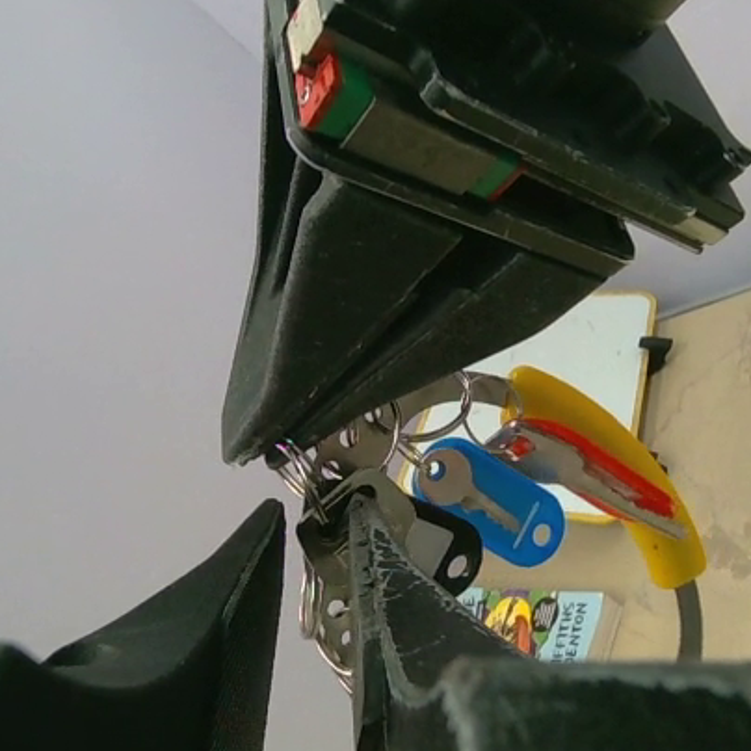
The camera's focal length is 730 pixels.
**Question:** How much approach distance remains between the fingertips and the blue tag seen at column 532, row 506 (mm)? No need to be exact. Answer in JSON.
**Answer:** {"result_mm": 13}

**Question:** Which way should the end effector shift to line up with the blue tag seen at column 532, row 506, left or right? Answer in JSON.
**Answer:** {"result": "right"}

